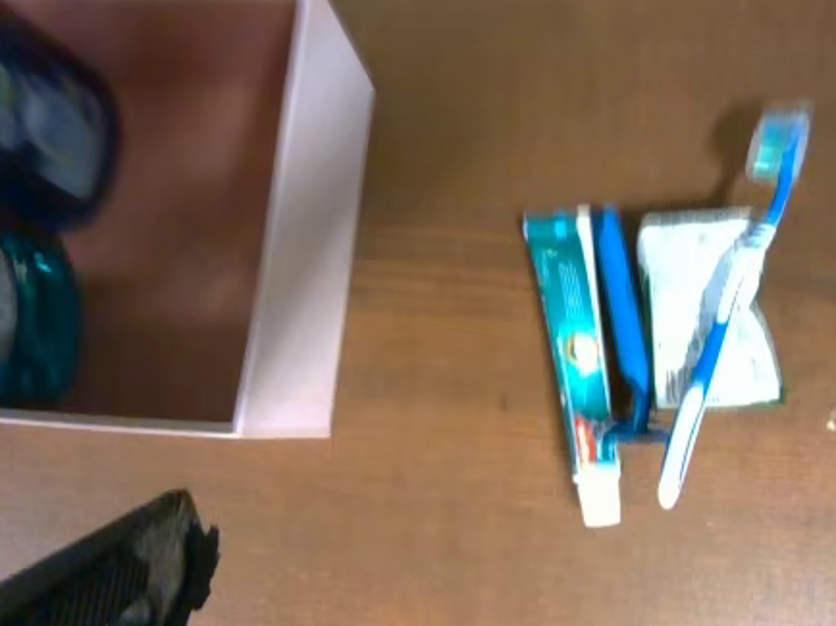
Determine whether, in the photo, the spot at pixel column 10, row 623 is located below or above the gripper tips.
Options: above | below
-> below
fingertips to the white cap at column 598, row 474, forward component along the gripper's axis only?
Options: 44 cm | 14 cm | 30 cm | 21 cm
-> 14 cm
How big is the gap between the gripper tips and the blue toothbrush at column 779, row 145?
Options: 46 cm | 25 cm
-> 25 cm
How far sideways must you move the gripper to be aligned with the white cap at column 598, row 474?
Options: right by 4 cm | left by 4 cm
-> right by 4 cm
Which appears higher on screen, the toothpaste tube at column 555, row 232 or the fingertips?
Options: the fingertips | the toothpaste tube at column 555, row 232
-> the toothpaste tube at column 555, row 232
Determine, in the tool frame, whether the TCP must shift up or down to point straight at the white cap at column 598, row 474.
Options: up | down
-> down
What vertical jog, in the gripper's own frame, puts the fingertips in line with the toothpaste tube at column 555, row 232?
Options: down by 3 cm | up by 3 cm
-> down by 3 cm
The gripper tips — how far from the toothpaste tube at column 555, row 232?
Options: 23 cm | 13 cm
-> 23 cm
